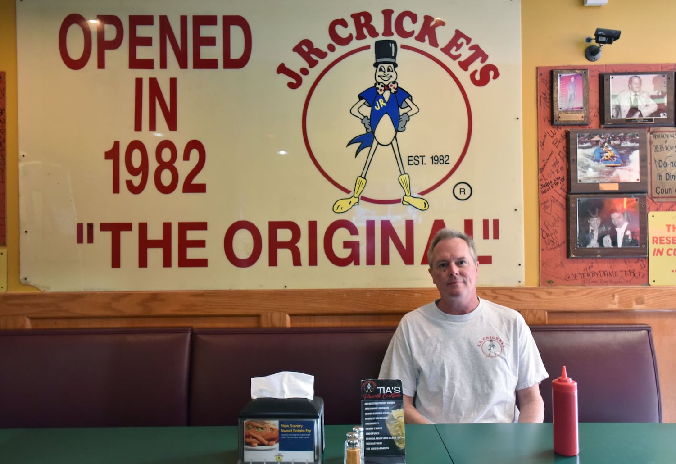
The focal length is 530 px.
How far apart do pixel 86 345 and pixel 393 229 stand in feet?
4.96

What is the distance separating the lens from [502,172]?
8.62 ft

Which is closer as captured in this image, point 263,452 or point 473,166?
point 263,452

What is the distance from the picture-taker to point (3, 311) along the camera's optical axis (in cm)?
257

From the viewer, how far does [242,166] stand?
2.61 metres

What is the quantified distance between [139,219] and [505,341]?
69.9 inches

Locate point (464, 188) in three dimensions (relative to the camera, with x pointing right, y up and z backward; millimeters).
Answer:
(622, 212, -2626)

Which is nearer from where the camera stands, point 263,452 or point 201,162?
point 263,452

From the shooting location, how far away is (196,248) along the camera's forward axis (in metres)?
2.60

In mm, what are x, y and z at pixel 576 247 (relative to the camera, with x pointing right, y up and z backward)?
(1169, -78, -2611)

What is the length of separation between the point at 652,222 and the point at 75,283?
2838 millimetres

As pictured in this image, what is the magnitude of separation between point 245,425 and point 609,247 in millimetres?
2056

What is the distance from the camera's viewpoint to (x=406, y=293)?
8.41 ft

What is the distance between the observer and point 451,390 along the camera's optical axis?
6.77 ft

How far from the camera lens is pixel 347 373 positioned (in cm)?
235

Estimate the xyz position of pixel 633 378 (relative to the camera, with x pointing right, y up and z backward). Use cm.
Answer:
(129, -64, -233)

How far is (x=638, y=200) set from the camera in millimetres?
2608

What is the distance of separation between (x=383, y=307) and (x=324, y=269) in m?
0.34

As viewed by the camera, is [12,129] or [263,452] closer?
[263,452]

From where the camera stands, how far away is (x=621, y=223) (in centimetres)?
261

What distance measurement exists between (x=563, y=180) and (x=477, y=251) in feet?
1.86
